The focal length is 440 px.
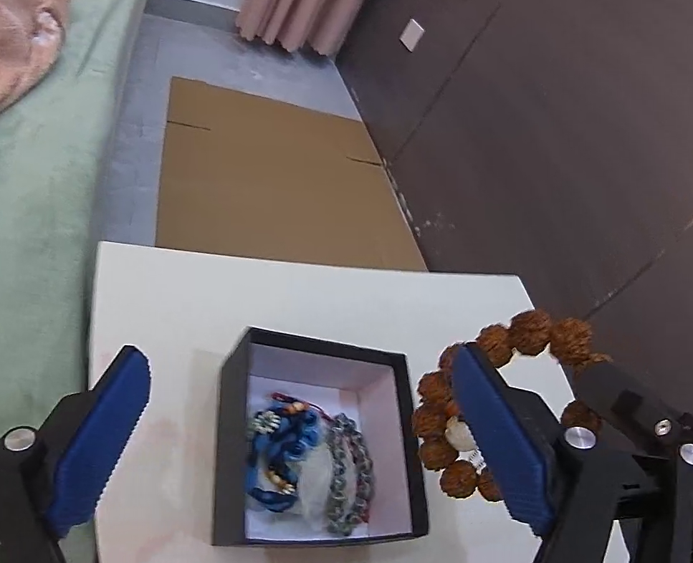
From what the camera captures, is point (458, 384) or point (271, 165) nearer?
point (458, 384)

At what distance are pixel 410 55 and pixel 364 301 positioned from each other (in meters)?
1.191

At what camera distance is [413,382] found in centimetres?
34.9

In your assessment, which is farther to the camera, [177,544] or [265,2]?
[265,2]

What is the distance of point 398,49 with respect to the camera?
134.1 centimetres

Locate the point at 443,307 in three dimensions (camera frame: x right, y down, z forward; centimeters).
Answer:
(9.3, 2.6, 41.6)

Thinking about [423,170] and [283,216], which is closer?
[283,216]

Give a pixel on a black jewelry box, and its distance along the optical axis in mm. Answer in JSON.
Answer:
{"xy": [319, 447], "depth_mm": 251}

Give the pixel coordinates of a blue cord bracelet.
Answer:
(280, 453)

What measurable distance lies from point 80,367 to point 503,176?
3.143ft

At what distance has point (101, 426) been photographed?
0.260 feet

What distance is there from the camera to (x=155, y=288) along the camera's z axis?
11.15 inches

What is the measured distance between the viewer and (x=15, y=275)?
9.21 inches

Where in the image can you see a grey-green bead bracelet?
[350,478]

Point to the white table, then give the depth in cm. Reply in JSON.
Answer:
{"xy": [298, 289], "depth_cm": 34.5}

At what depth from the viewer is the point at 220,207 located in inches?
38.21

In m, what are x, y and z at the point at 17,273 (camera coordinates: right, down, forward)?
(-0.218, 0.000, 0.235)

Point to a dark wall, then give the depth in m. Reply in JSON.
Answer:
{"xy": [620, 59], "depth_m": 0.688}

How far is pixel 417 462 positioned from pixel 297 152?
111.2 cm

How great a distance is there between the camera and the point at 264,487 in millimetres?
228

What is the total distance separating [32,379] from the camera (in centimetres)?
20.9

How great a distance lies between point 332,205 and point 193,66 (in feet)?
2.258
